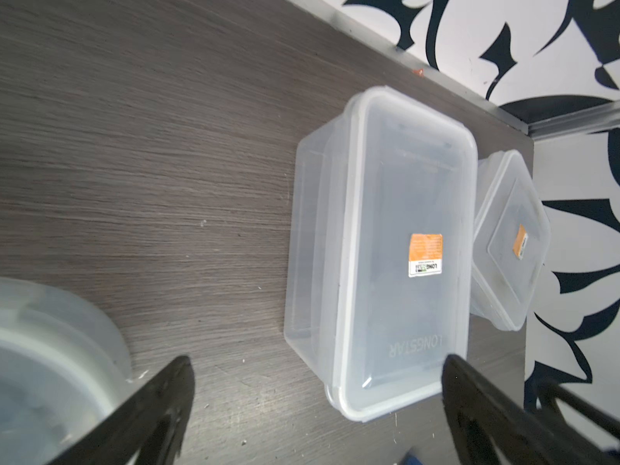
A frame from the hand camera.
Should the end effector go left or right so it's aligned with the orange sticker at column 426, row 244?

Right.

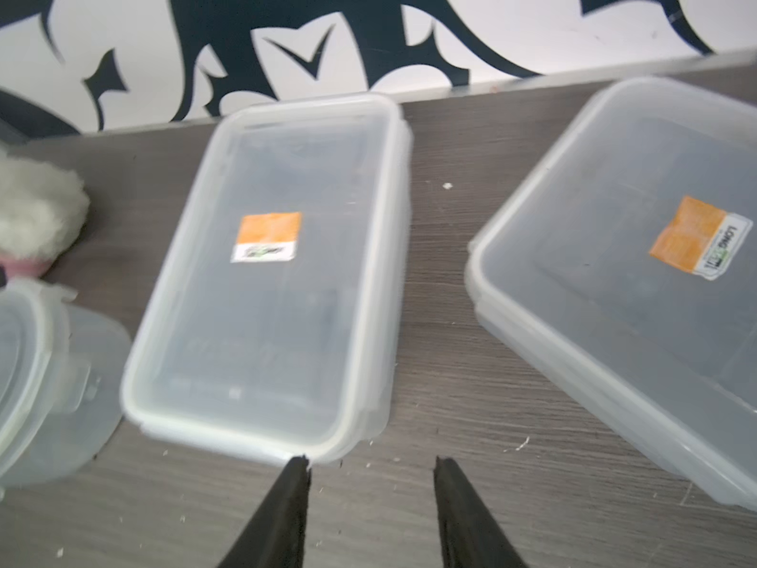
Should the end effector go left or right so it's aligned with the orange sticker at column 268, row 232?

Left.

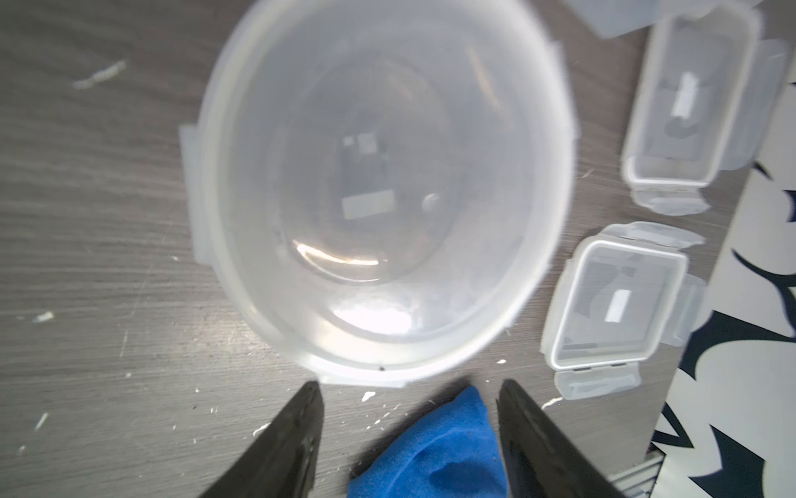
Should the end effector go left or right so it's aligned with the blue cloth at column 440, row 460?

Right.

